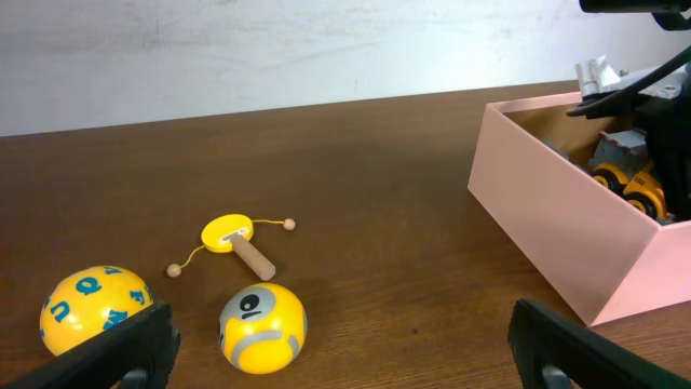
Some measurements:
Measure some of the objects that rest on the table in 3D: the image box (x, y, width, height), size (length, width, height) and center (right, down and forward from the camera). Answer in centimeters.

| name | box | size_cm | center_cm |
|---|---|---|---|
| yellow ball | [219, 283, 89, 91] | [5.1, 4.1, 5.9] | [-5.0, 9.5, 23.1] |

